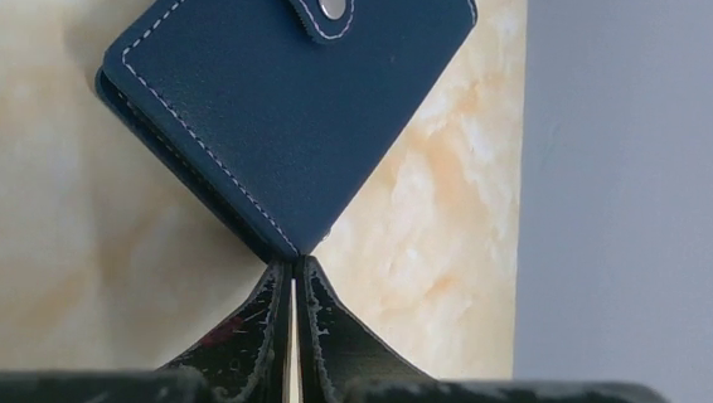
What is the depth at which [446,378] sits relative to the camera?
9.05 inches

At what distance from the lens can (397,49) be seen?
152 millimetres

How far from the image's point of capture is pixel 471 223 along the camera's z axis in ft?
0.750

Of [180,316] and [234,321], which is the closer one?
[234,321]

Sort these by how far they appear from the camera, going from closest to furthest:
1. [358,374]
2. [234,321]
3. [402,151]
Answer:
[358,374]
[234,321]
[402,151]

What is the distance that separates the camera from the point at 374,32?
0.477 ft

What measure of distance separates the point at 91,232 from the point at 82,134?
0.072 feet

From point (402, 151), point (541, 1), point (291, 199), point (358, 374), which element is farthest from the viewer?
point (541, 1)

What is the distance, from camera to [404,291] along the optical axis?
20.2 cm

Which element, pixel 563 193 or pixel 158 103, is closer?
pixel 158 103

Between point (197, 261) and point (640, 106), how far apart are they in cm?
21.8

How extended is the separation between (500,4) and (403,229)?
0.335 feet

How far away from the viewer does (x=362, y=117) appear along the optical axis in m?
0.147

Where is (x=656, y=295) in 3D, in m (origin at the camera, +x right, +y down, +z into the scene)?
(0.141, 0.044, 0.270)

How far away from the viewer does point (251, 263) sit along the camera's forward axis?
0.151m

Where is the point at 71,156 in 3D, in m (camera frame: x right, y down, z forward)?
(-0.062, -0.010, 0.112)

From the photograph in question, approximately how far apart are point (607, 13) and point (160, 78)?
0.227m

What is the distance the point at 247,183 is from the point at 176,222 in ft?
0.072

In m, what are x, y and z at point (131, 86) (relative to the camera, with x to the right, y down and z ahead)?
(-0.045, -0.023, 0.106)

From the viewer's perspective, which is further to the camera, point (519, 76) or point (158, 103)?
point (519, 76)

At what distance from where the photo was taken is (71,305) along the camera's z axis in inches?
4.57

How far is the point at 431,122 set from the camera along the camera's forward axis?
7.90 inches

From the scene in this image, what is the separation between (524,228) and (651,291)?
65mm
